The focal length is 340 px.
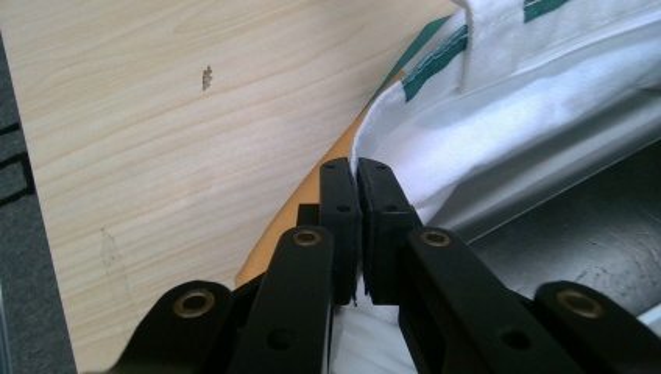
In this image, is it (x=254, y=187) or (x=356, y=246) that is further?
(x=254, y=187)

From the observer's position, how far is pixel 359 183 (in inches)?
4.01

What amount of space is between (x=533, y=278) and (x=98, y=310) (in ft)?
0.700

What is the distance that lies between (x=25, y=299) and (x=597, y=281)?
109.5 cm

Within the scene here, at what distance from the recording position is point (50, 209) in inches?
7.39

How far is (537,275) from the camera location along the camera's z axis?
0.490ft

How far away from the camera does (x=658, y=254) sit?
14.7cm

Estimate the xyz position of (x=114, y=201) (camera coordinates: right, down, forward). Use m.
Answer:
(-0.120, 0.008, 0.187)

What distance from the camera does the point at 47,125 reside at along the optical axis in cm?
19.9

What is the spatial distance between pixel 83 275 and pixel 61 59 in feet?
0.440

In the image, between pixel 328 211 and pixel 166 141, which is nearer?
pixel 328 211

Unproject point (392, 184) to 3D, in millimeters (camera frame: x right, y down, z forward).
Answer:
(17, -1, 94)

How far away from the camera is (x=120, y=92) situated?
20.2cm

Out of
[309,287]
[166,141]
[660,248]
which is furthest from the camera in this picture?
[166,141]

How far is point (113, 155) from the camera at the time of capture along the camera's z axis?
0.635 feet

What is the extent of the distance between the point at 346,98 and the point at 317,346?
0.166 m

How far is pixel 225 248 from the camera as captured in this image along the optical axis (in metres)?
0.180

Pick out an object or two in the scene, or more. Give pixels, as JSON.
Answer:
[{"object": "bag", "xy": [406, 136]}]
